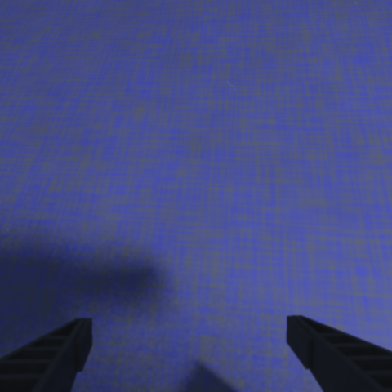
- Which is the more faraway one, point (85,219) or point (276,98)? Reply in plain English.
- Between point (85,219) and point (276,98), the greater distance from the camera belongs to point (276,98).
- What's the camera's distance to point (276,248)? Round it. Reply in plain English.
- Along the camera's viewing axis, point (276,248) is 23 cm out.
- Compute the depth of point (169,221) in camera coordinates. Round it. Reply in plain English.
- In this image, the depth of point (169,221) is roughly 25 cm.
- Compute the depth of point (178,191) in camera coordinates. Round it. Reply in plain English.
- Along the camera's viewing axis, point (178,191) is 26 cm out.
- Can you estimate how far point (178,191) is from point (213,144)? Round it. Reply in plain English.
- As the crow flies, point (213,144) to point (178,191) is 5 cm.
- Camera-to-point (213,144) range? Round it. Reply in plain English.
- Point (213,144) lies at roughly 28 cm from the camera.
